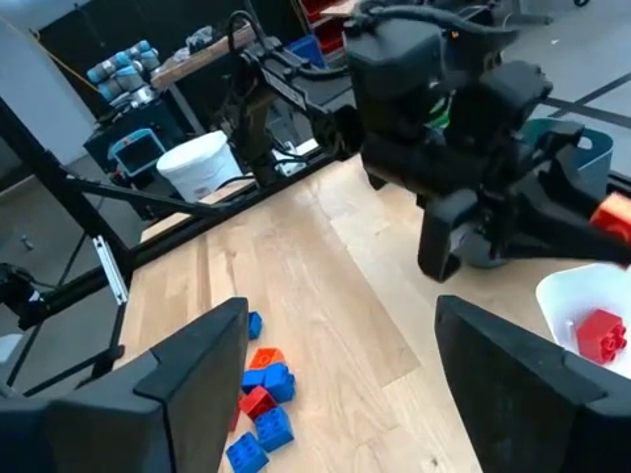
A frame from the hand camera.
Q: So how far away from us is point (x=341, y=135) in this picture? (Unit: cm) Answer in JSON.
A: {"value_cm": 37.4}
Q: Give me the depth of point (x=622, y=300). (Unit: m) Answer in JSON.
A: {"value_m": 0.359}
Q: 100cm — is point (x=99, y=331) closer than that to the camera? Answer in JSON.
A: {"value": false}
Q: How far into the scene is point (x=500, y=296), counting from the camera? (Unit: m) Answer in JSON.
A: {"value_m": 0.462}
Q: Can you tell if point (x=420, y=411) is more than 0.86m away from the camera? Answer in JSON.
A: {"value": false}
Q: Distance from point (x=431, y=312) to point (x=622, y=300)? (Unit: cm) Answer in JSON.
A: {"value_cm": 18.0}
